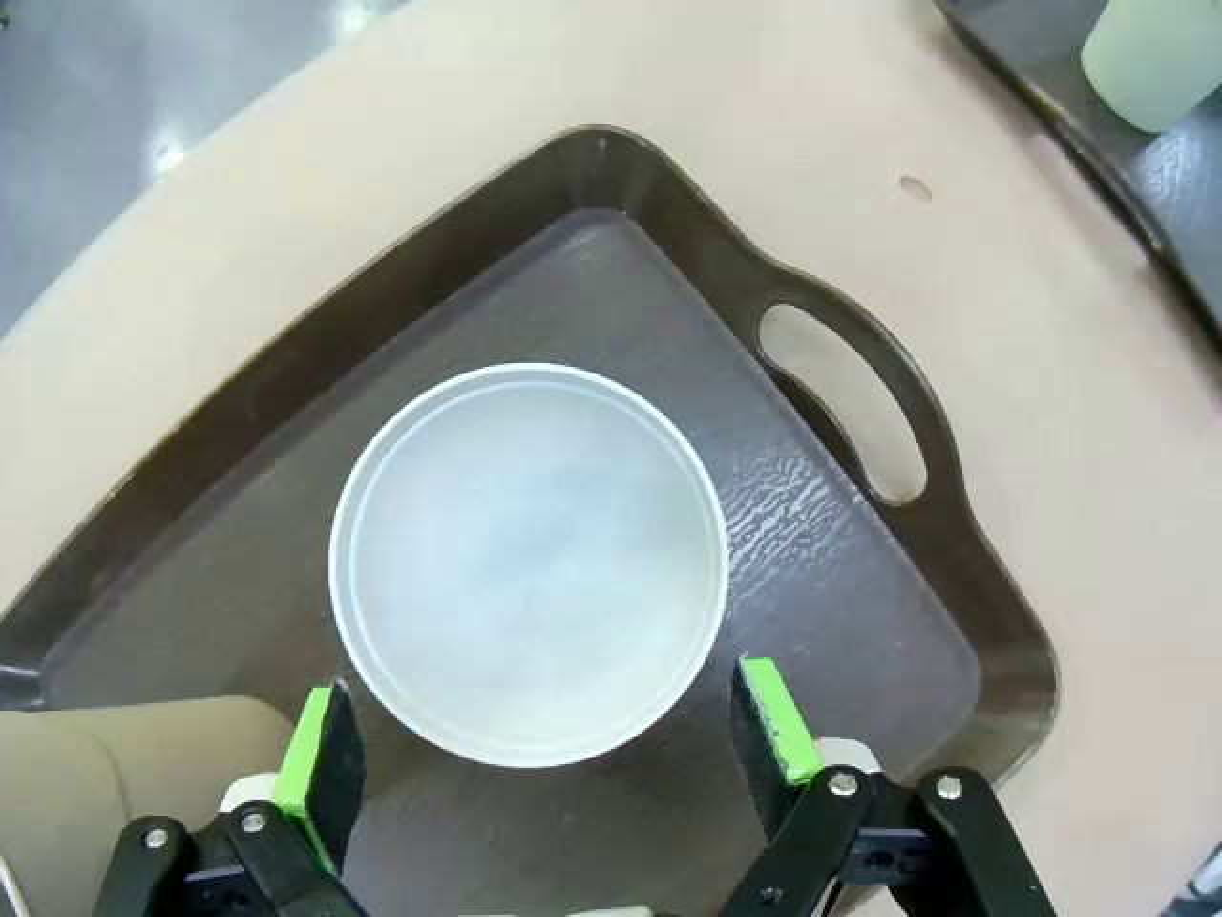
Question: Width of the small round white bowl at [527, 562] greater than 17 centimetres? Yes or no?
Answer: No

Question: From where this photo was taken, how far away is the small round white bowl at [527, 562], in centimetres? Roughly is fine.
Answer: 23 centimetres

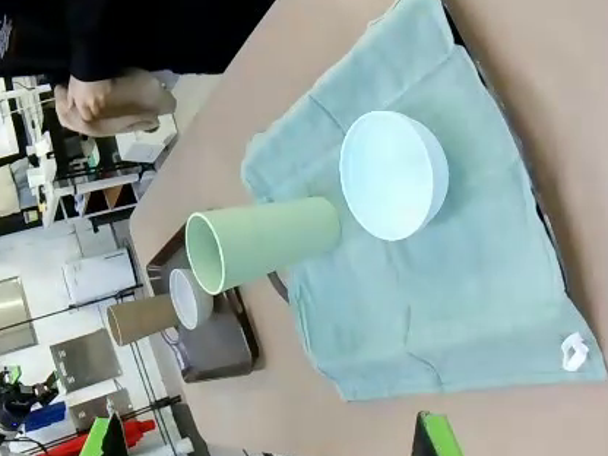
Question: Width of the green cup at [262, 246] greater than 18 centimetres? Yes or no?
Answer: No

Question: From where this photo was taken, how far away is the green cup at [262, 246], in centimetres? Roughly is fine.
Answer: 54 centimetres

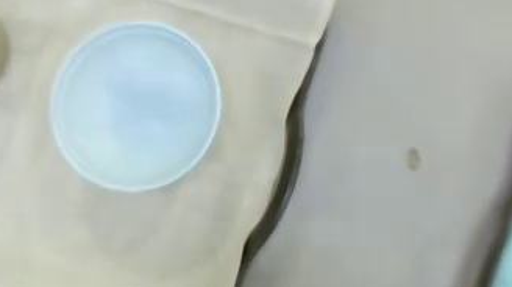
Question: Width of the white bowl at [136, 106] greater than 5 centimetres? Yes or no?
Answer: Yes

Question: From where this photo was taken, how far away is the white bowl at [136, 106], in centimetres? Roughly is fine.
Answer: 40 centimetres

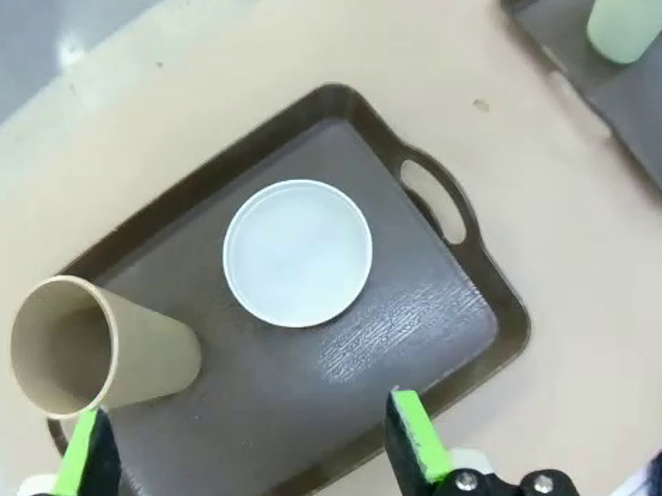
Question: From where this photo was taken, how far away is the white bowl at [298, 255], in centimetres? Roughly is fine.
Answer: 42 centimetres

